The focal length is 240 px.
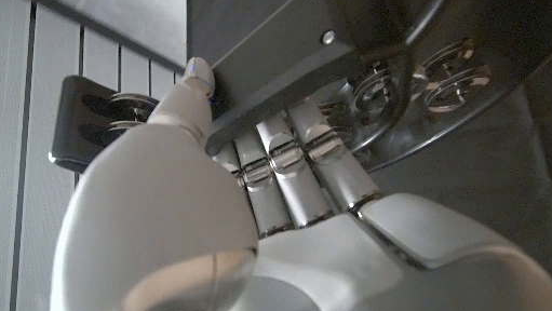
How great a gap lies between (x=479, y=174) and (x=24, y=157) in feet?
4.27

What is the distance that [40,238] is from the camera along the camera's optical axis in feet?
2.48

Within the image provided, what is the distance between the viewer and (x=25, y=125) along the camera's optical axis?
2.626 ft

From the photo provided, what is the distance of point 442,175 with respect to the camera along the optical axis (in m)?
0.46

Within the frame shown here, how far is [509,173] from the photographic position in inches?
16.49

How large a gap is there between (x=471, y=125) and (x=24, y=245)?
1.27m

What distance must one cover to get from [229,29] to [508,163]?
0.76 meters

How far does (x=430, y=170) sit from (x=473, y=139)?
0.07 metres

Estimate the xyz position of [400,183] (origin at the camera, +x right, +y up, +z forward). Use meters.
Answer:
(0.229, -0.050, 0.485)

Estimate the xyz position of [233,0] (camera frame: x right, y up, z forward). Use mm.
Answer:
(-147, 474, 820)

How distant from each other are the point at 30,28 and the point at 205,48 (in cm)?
75.1

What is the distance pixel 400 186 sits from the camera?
19.08 inches

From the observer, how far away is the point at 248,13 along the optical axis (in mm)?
771

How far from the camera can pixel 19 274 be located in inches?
27.00

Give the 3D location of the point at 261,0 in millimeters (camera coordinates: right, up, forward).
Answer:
(-48, 425, 748)

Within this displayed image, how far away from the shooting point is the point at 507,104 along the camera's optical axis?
1.427ft

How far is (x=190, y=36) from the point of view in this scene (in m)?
0.93

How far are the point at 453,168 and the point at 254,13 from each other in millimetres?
638
